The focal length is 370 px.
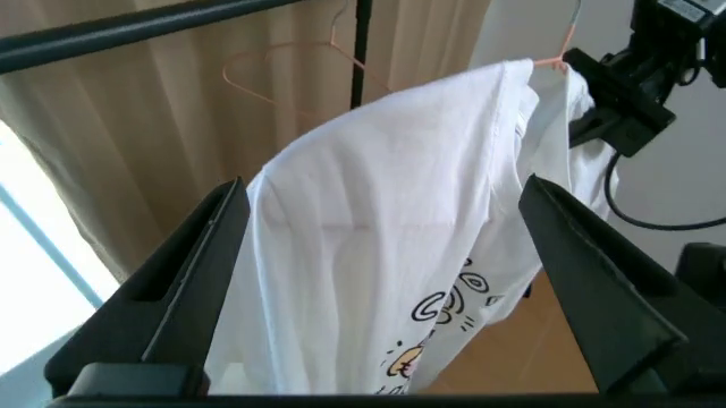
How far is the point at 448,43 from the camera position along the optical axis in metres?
0.954

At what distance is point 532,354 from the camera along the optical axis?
137.2cm

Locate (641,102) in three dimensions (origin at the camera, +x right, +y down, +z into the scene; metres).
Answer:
(0.255, -0.094, 0.333)

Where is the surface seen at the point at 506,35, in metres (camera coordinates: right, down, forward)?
(0.402, -0.468, 1.011)

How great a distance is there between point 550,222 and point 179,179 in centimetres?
75.6

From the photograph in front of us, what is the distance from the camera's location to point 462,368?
4.292 ft

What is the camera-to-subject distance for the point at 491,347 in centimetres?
137.5

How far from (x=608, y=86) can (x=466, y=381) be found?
1.192 metres

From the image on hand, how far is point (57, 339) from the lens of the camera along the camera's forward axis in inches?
44.04

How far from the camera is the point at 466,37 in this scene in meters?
1.004

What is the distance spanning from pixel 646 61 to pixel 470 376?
1207 mm

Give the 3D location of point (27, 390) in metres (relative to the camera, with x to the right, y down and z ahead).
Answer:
(-0.991, 0.551, 1.104)

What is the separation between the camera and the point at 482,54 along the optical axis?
1071 mm

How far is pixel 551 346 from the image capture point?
140.1cm

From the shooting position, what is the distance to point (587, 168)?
0.378m
